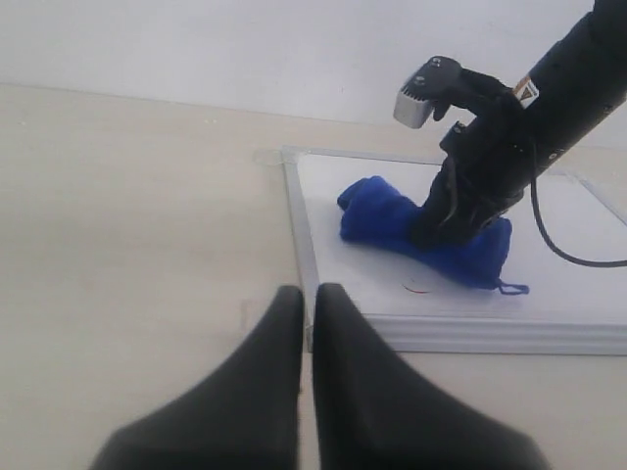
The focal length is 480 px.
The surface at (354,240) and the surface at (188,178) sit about 19.1 centimeters from each other.
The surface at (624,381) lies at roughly 35.7 centimeters from the camera.
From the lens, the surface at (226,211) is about 46.8 centimeters away.
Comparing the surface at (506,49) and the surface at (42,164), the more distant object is the surface at (506,49).
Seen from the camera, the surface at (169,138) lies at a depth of 58.2 centimeters.
